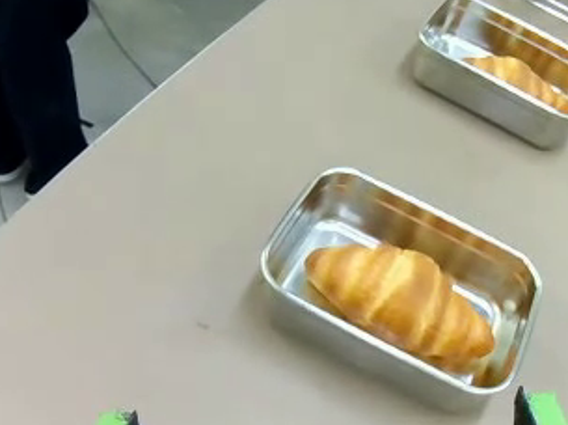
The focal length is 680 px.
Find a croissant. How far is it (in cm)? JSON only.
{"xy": [386, 289], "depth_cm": 45.7}
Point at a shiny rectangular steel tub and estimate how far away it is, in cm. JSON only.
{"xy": [345, 205], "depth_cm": 50.5}
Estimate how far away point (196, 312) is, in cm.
46.2
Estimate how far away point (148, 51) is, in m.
2.02
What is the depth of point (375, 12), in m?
0.74
